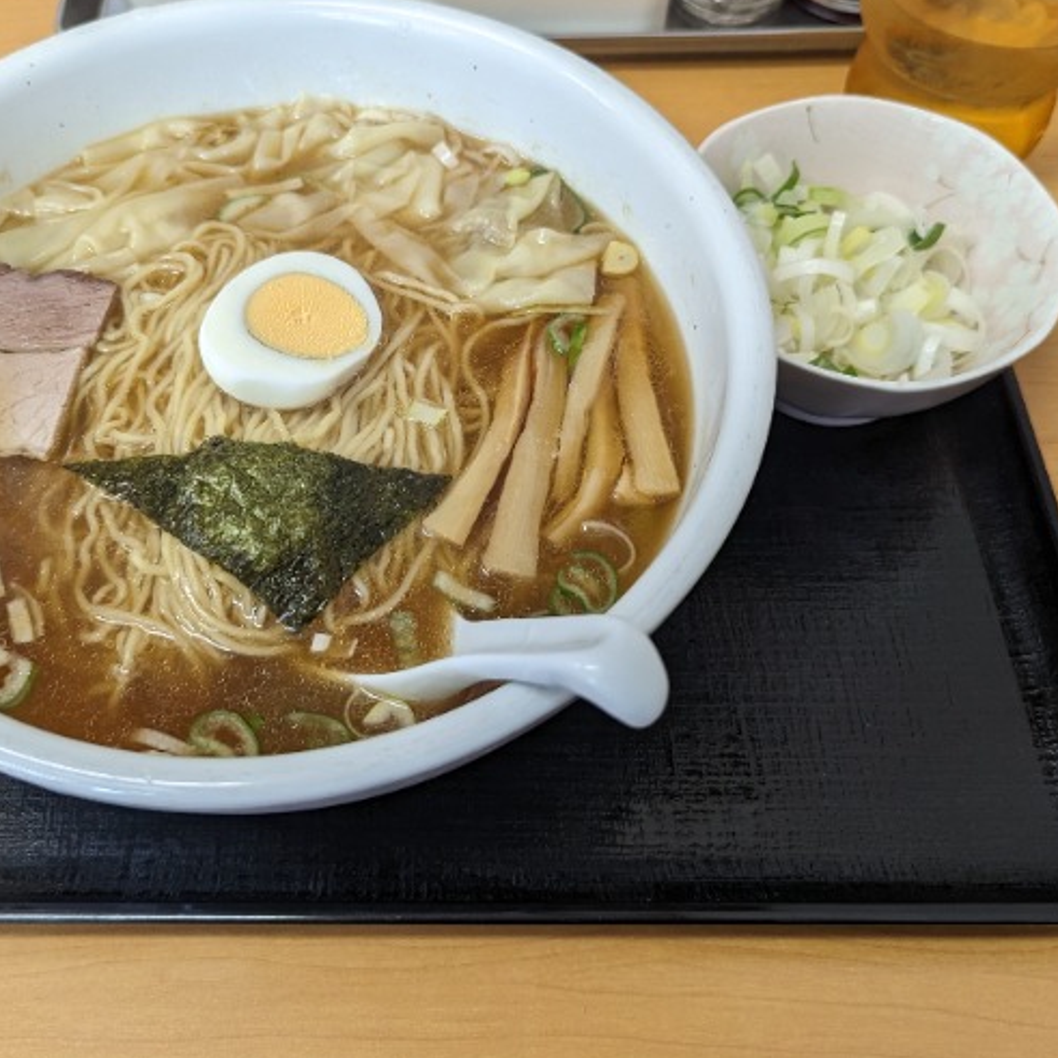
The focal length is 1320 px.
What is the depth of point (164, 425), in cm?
36.6
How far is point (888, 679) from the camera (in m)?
0.328
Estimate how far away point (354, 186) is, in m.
0.416
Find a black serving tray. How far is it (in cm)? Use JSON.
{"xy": [729, 806], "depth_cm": 31.0}
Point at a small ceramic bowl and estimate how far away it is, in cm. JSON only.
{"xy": [938, 190], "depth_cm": 39.8}
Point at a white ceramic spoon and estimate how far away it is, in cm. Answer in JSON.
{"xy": [546, 662], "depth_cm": 26.3}
